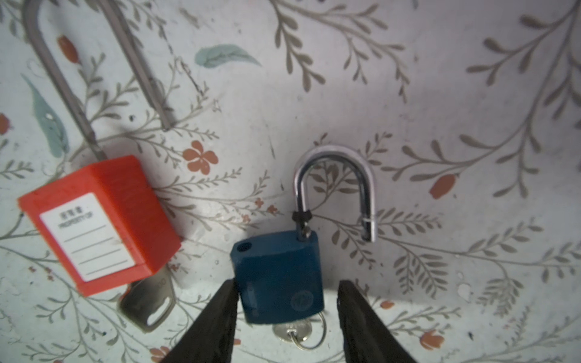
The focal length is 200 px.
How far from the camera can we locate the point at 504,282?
0.094 metres

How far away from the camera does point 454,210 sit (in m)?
0.086

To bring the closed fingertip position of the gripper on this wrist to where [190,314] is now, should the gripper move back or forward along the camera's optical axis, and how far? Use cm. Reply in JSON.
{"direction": "forward", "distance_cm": 2.0}

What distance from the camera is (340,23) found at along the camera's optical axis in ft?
0.232

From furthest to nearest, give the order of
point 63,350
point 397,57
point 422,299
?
point 63,350, point 422,299, point 397,57

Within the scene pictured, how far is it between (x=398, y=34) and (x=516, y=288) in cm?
11.9

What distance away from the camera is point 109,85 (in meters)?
0.082

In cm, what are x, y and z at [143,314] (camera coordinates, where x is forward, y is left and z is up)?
(9.1, 6.5, -5.8)

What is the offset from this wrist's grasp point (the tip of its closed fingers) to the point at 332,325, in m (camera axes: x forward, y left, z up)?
(0.014, -0.024, -0.025)

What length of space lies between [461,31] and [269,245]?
0.102m

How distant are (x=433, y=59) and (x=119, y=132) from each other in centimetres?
12.6

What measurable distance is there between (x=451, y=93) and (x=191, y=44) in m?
0.097

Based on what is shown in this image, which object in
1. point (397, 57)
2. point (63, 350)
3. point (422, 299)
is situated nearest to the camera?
point (397, 57)

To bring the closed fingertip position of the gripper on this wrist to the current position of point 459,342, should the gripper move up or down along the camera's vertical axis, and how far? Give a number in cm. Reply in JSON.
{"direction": "down", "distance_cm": 3.1}

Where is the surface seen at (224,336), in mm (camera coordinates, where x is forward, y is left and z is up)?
(79, 25, -59)

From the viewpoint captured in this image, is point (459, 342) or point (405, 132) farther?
point (459, 342)

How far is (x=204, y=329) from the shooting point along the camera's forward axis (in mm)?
65

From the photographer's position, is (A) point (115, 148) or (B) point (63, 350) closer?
(A) point (115, 148)

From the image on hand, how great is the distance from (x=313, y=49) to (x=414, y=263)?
0.319 ft

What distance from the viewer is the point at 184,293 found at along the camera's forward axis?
11.0cm

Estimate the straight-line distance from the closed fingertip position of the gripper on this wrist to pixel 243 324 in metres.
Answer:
0.041

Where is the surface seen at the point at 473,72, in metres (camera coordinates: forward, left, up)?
(0.072, -0.065, 0.034)

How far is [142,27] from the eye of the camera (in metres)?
0.075

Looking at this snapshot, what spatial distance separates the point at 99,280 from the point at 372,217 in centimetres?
11.5

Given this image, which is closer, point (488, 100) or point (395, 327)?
point (488, 100)

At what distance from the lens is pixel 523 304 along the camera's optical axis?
0.316 feet

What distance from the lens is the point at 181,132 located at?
8.5 cm
